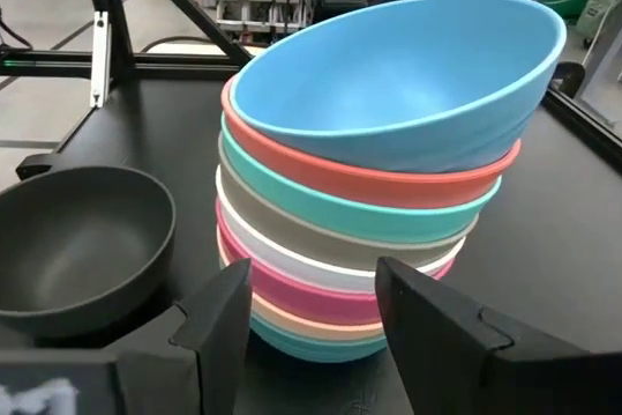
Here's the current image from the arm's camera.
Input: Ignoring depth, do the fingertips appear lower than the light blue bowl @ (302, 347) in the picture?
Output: nope
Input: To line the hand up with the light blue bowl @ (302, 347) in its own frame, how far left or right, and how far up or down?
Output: right: 0.004 m, down: 0.097 m
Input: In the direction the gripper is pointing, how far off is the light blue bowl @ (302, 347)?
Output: 0.080 m
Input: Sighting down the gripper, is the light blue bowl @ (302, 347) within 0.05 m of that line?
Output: nope
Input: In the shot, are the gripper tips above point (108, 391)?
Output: yep
